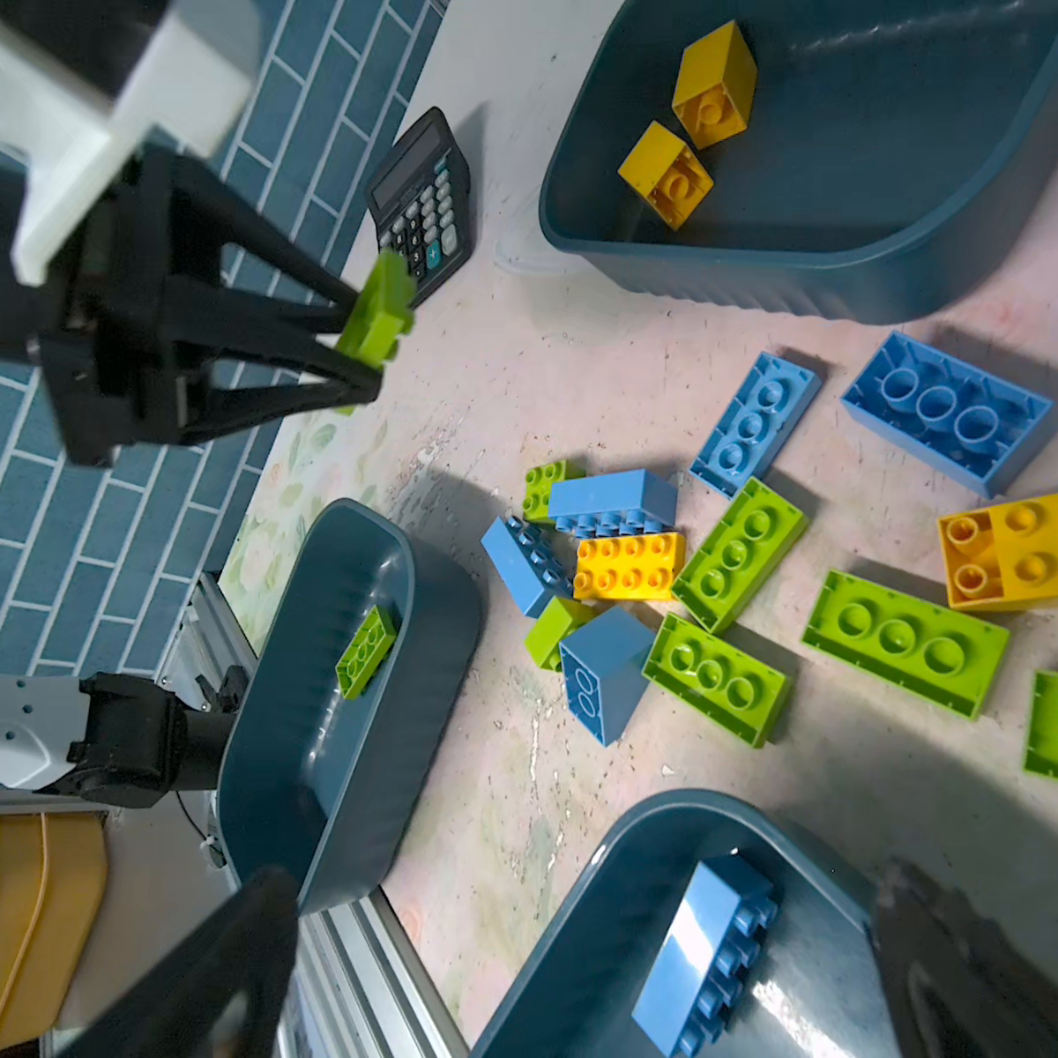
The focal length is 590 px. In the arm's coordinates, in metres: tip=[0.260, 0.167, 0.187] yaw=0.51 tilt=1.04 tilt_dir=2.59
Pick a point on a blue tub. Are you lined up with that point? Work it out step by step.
Blue tub: at (326, 762)
Going straight down, the gripper lands at: (807, 854)
Offset right in the picture ~ -0.397 m
Offset up in the picture ~ 0.046 m
Picture right, in the arm's axes = (cos(yaw), sin(yaw)) = (cos(0.51), sin(0.51)) = (0.873, 0.488)
Picture up, in the arm's axes = (-sin(yaw), cos(yaw)) = (-0.488, 0.873)
Move = offset right * picture right + offset up * picture up = -0.397 * (0.873, 0.488) + 0.046 * (-0.488, 0.873) = (-0.369, -0.154) m
New position = tip + move = (0.260, 0.167) + (-0.369, -0.154) = (-0.109, 0.013) m
Length of the move = sqrt((-0.369)**2 + (-0.154)**2) = 0.400 m
Lined up (within 0.02 m)? 0.400 >= 0.02, so no
